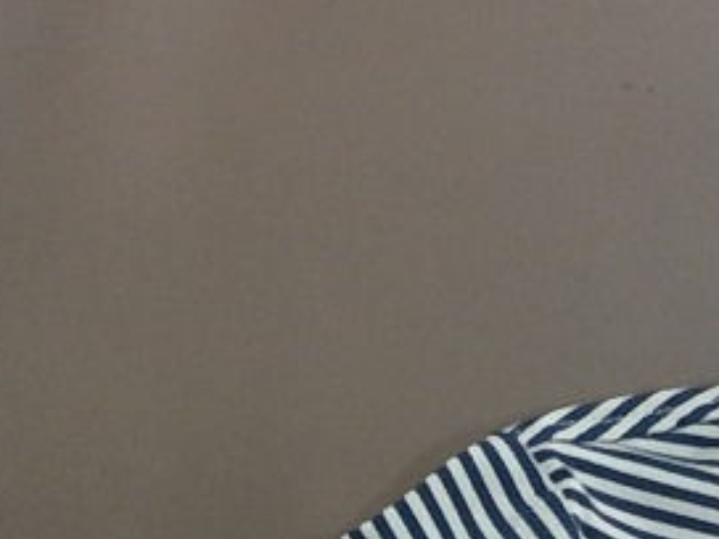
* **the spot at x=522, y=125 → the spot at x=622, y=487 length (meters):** 0.113
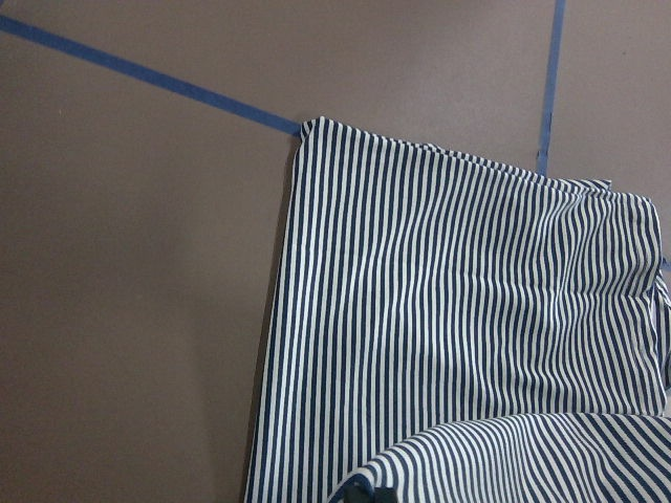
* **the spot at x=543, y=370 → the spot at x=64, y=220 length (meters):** 0.333
